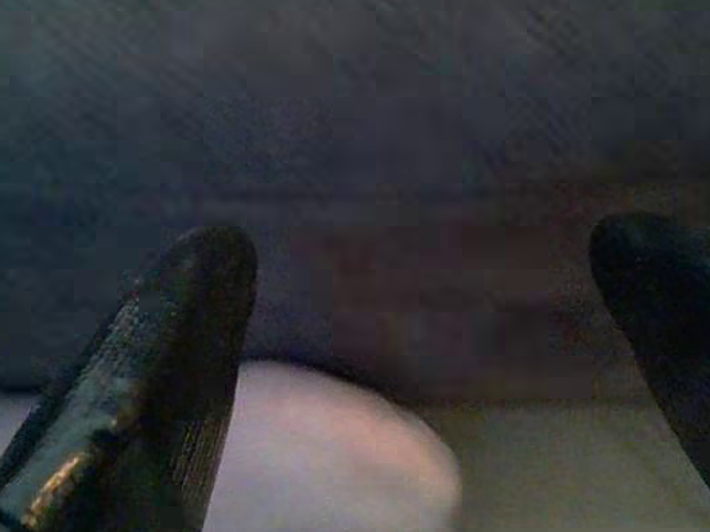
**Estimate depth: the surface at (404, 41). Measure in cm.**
The depth is 12.2 cm.

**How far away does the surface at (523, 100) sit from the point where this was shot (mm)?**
About 122 mm from the camera.

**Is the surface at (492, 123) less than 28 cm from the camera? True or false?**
True

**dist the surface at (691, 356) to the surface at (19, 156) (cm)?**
Close to 15.6 cm.

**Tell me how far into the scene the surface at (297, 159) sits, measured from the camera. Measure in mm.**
The surface at (297, 159) sits about 134 mm away.

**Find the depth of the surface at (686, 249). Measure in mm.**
76 mm, roughly.

